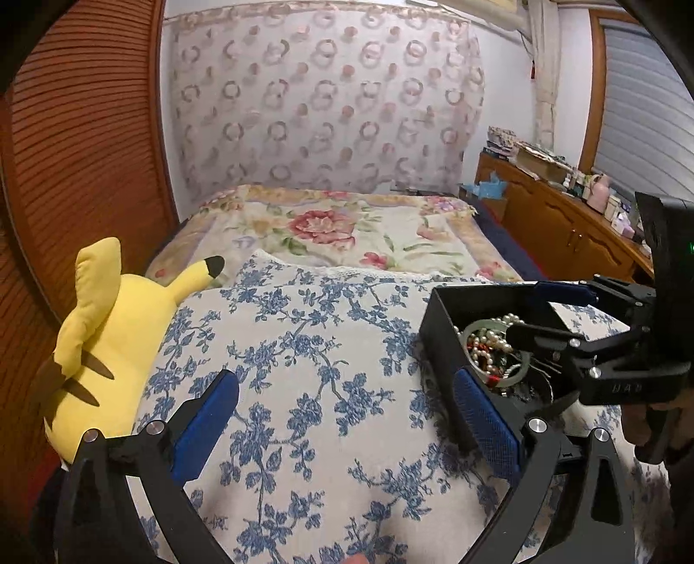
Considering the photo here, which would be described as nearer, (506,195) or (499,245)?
(499,245)

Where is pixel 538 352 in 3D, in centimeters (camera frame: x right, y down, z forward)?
(11.6, 3.4, 12.8)

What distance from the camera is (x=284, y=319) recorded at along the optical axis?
0.851 ft

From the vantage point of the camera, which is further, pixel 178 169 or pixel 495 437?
pixel 178 169

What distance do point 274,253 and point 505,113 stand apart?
2.196 m

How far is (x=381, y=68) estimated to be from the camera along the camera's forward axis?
133.8 cm

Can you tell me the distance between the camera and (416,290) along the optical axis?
0.996 ft

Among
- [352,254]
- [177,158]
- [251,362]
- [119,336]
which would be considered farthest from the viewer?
[177,158]

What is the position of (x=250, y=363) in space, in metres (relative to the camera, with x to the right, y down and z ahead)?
(-0.085, 0.059, 0.218)

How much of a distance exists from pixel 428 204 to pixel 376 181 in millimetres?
820

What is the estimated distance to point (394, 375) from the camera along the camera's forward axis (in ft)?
0.715

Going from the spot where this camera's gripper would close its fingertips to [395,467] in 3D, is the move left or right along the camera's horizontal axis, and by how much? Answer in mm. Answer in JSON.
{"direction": "right", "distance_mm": 34}

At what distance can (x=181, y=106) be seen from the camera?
127.3 cm

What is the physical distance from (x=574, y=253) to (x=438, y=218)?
0.854m

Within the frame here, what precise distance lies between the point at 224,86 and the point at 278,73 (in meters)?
0.380

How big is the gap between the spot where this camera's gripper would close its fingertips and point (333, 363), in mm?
98

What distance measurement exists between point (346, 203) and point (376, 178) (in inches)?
35.19

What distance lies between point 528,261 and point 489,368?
97.2 cm

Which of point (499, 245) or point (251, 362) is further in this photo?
point (499, 245)

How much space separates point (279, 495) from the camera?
137mm

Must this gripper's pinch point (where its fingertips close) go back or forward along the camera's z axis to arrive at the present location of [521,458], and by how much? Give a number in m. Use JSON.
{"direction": "back", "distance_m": 0.077}

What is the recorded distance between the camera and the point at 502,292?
0.756 ft

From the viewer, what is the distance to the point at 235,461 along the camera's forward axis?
15.2 cm

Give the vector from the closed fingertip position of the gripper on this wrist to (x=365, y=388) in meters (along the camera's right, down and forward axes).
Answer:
(0.015, 0.041, 0.078)

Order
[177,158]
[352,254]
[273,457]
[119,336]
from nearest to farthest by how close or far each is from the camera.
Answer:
1. [273,457]
2. [119,336]
3. [352,254]
4. [177,158]

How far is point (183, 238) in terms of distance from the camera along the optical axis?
32.95 inches

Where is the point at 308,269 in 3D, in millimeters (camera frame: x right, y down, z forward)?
(-105, -72, 730)
